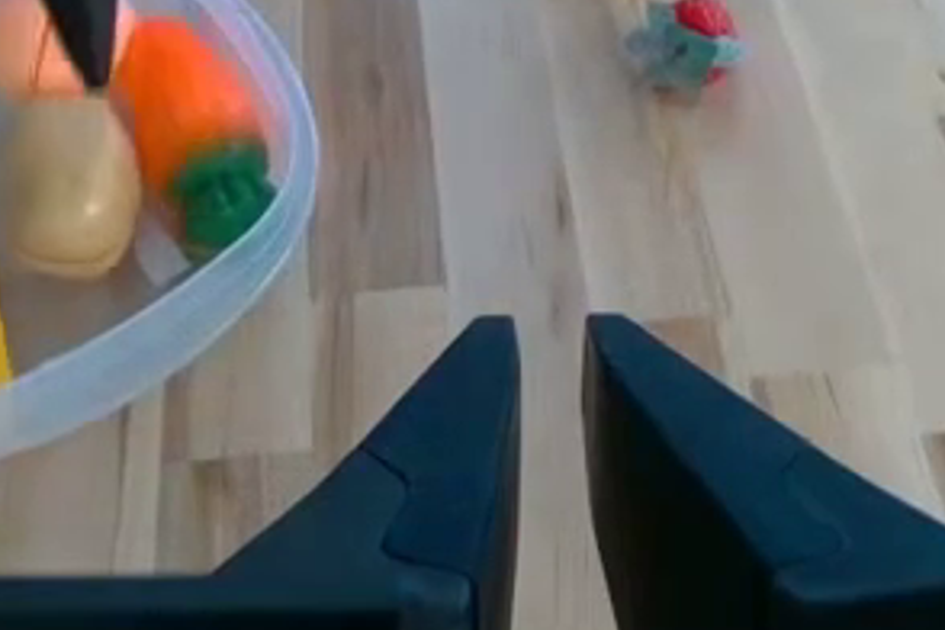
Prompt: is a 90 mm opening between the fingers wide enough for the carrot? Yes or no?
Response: Yes.

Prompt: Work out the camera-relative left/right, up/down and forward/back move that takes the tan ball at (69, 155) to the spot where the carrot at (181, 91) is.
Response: Right: 37 mm, up: 20 mm, back: 3 mm.

